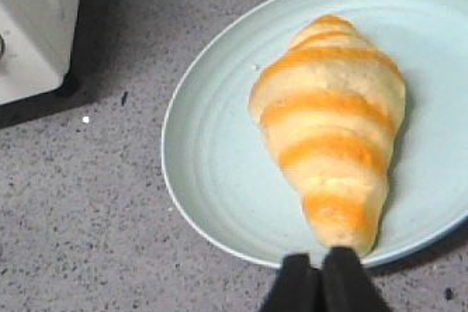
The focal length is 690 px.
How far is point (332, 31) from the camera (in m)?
0.38
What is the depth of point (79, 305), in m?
0.35
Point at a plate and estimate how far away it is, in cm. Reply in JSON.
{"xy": [460, 55], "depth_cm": 38.6}
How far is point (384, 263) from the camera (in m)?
0.32
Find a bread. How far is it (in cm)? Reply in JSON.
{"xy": [326, 104], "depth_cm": 33.4}
